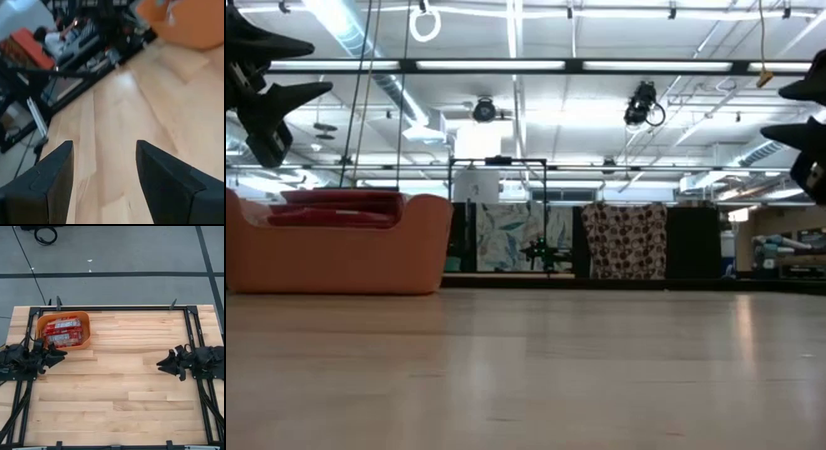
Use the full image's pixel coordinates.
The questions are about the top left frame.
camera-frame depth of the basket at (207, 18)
Looks like 393 mm.

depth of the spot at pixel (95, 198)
Looks like 325 mm.

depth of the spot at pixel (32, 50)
Looks like 4116 mm.

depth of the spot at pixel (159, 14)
Looks like 603 mm.

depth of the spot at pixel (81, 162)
Looks like 429 mm.

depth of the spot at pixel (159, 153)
Looks like 91 mm.

